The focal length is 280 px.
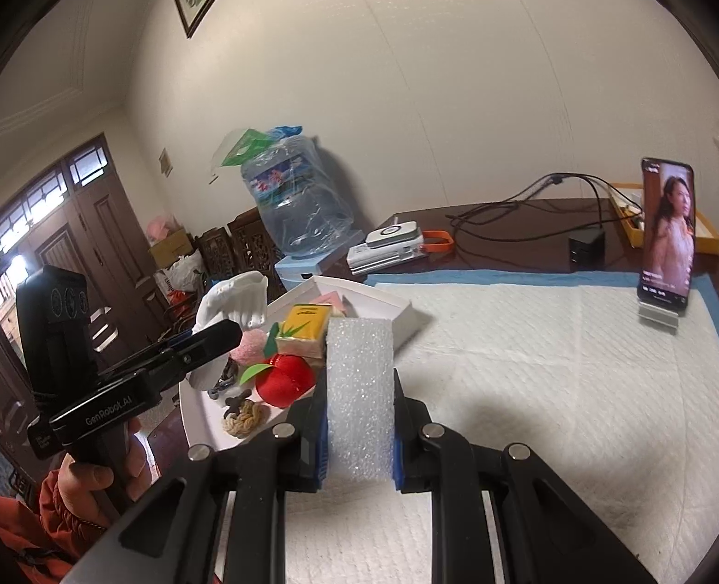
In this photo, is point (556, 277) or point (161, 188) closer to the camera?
point (556, 277)

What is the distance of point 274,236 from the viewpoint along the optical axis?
0.92 metres

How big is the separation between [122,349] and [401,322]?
314.5 centimetres

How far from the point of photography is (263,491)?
0.174ft

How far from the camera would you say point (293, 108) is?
0.87 m

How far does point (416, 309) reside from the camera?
1.257 feet

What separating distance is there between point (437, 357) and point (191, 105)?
1798 millimetres

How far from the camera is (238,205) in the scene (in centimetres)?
145.5

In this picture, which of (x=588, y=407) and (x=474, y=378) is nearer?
(x=588, y=407)

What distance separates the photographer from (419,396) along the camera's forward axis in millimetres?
256

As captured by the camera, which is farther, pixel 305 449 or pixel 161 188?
pixel 161 188

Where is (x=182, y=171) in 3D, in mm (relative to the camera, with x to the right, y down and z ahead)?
(-1297, -904, 1662)

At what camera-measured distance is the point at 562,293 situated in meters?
0.29

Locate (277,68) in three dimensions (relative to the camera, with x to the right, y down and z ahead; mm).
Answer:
(-300, -832, 779)

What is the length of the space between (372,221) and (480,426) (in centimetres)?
86.5

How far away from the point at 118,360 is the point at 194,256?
1548 mm

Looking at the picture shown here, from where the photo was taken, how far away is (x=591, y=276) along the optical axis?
28.3 centimetres

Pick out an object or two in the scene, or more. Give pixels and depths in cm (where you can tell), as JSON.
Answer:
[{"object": "red stuffed fruit", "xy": [286, 376], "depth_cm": 28.6}, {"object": "tray", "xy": [388, 308], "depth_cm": 37.8}, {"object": "black adapter", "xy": [587, 248], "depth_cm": 29.4}, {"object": "stand", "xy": [658, 315]}, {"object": "white foam block", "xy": [359, 397], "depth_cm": 9.6}]
